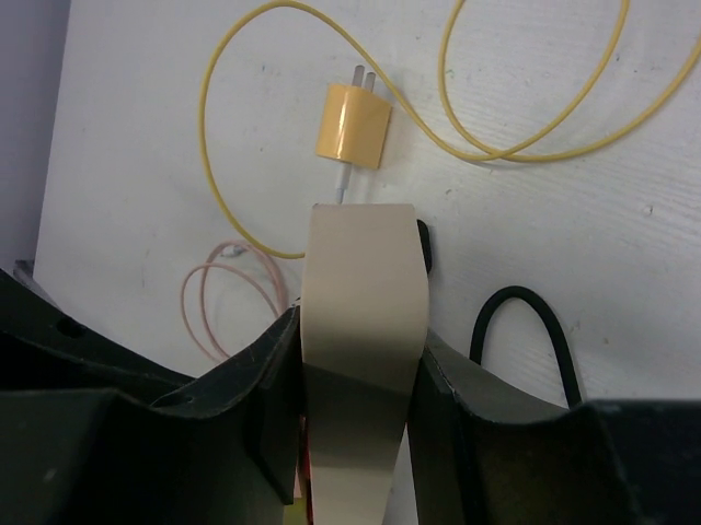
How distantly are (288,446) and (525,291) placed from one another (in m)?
0.165

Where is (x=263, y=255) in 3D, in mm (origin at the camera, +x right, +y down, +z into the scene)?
(-75, -11, 339)

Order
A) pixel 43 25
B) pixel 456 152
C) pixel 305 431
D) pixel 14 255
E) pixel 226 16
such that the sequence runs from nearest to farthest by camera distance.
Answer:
pixel 305 431
pixel 456 152
pixel 226 16
pixel 43 25
pixel 14 255

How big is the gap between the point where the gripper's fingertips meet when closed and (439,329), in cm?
12.4

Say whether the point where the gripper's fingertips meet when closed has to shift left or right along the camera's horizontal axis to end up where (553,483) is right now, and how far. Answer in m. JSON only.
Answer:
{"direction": "right", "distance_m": 0.020}

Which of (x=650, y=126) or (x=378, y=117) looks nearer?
(x=650, y=126)

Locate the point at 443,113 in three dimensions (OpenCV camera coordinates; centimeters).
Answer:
(4.9, -9.2, 25.4)

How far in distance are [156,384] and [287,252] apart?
0.578 ft

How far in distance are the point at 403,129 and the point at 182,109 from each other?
234mm

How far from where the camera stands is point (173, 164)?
1.316 feet

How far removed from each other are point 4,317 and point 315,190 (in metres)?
0.202

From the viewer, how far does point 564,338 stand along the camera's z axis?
0.221 m

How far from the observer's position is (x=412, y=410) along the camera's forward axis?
122 millimetres

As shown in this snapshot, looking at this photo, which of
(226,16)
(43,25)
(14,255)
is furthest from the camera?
(14,255)

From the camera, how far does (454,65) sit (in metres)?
0.249

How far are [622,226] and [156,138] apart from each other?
40.1cm

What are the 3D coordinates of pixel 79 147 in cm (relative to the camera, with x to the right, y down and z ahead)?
(-33.0, -14.5, 50.3)

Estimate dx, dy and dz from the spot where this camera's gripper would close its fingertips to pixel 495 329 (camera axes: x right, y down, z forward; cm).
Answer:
(7.8, 1.6, 9.3)

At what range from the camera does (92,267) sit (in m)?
0.497

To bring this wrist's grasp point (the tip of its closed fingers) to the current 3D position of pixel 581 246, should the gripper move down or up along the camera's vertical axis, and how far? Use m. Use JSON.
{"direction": "up", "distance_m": 0.029}

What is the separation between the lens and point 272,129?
0.330m

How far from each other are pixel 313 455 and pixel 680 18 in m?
0.238

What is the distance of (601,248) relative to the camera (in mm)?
211

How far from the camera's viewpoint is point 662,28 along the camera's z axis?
0.194 metres

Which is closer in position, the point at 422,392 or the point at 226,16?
the point at 422,392

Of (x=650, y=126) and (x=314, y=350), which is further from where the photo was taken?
(x=650, y=126)

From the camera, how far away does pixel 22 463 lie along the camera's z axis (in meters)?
0.031
